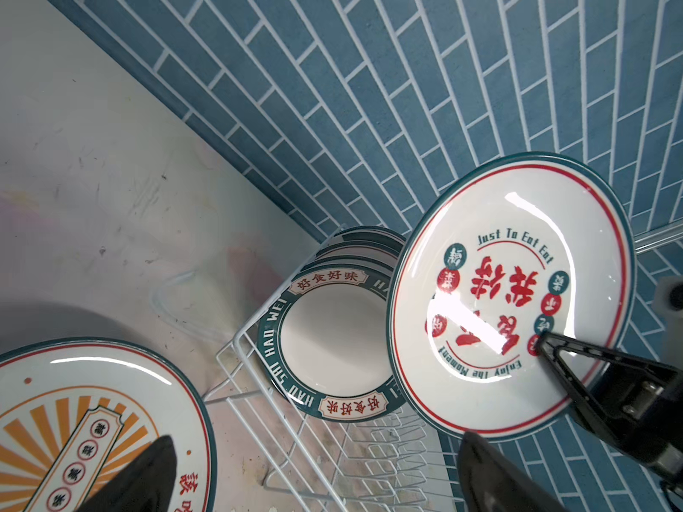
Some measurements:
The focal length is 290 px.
Question: Compared to pixel (433, 420), how much farther from the lens is pixel (187, 53)?
A: 21 cm B: 40 cm
Answer: A

Question: Which object, pixel (333, 66) or pixel (170, 243), has more distance to the camera?
A: pixel (333, 66) B: pixel (170, 243)
Answer: A

Question: For this image, determine the depth of pixel (493, 57).
A: 27 cm B: 46 cm
Answer: B

Question: Give the depth of pixel (177, 273) relative to the camera.
A: 269 cm B: 131 cm C: 31 cm D: 64 cm
Answer: C

Question: How far away does pixel (642, 181) sit from the point where this was shot?
A: 38 cm B: 121 cm C: 68 cm
Answer: C

Question: how far apart pixel (187, 53) and pixel (170, 243)
A: 130 cm B: 76 cm C: 26 cm D: 45 cm
Answer: C

